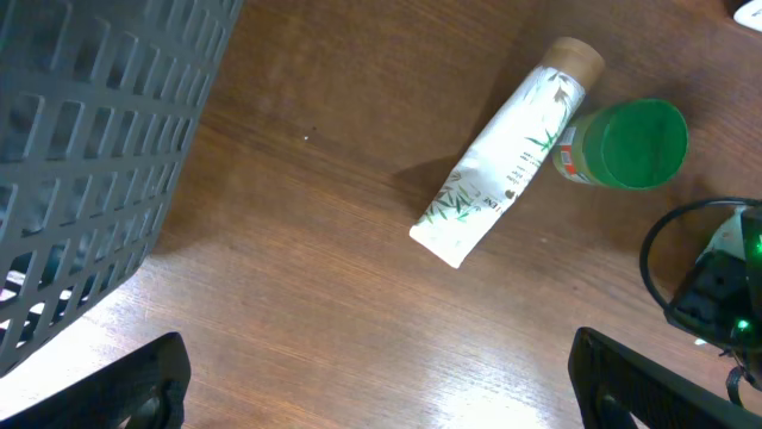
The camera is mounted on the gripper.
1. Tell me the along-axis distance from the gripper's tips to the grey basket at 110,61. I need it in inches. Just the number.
5
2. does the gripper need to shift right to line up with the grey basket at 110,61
No.
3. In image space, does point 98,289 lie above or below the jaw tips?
Above.
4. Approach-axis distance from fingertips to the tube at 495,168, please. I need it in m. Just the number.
0.25
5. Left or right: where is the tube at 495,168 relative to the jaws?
right
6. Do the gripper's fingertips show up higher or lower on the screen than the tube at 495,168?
Lower.
